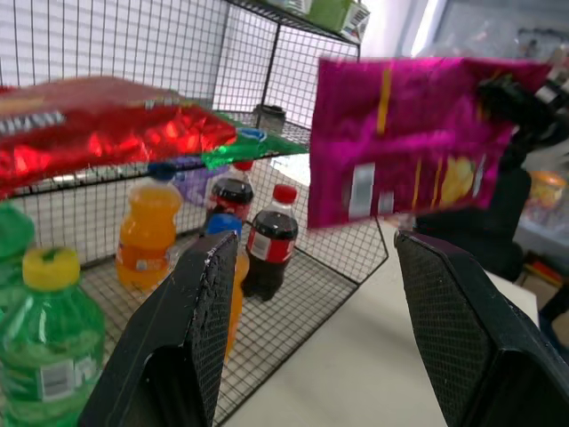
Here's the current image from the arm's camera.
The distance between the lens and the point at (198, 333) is 0.07 m.
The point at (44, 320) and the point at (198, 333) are 0.19 m apart.
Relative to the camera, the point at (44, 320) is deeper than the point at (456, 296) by 0.13 m.
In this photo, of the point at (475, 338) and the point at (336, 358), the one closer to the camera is the point at (475, 338).
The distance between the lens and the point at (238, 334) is 0.39 m.
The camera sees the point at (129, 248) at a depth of 0.37 m.
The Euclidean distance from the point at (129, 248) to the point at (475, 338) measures 0.37 m.
